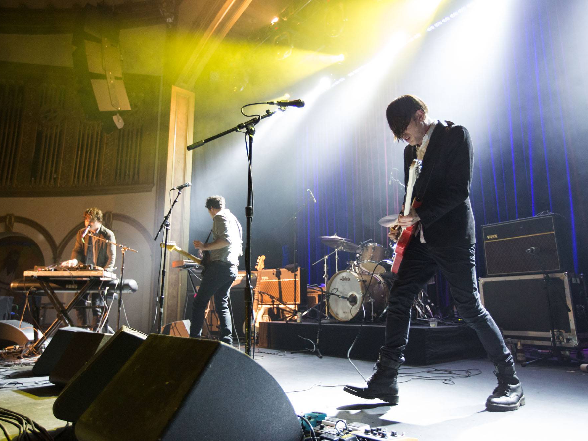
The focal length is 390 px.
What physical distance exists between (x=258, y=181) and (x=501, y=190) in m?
5.51

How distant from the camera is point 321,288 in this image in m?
5.10

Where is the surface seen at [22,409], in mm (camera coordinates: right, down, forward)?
(-1438, 1004, 2035)

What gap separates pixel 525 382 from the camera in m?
2.81

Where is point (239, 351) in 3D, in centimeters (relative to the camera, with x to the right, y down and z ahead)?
(-16, 38, 113)

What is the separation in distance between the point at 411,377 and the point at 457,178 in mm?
1685

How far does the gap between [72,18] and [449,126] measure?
8.61 metres

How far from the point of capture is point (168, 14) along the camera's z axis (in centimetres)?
769

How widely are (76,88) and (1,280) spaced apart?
4.11m

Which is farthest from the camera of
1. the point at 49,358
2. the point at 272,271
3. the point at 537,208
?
the point at 272,271

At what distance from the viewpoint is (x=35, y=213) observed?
24.4ft

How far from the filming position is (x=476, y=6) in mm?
6348

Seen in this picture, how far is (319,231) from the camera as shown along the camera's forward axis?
8.85 m

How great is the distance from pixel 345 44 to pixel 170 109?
11.8 ft

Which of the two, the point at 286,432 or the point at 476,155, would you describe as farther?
the point at 476,155

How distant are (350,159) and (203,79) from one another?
141 inches

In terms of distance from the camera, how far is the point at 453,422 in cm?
184

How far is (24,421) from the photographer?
5.76 ft

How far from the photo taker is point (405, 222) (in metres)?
2.14

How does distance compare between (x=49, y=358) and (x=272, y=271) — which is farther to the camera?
(x=272, y=271)

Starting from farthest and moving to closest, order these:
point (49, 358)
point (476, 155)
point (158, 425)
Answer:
point (476, 155)
point (49, 358)
point (158, 425)

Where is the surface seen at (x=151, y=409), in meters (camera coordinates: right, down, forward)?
(-0.38, 0.50, 1.03)

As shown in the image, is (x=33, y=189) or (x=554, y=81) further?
(x=33, y=189)
